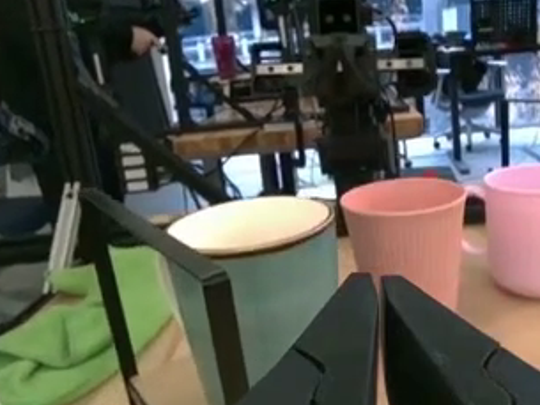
The depth of pixel column 30, row 206 is 8.7 feet.
Between pixel column 517, row 278 and pixel column 169, row 91, the one lying at greater depth is pixel column 169, row 91.
Pixel column 517, row 278 lies at a distance from pixel column 229, row 294 of about 1.0 feet.
Between pixel column 30, row 206 and pixel column 169, row 91, the distance is 3.0 feet.
The distance of pixel column 227, row 94 from pixel column 464, row 30 is about 9.3 feet.
The camera sees pixel column 229, row 294 at a depth of 0.7 feet.
The distance from the camera to pixel column 464, row 30 is 14.0 feet.
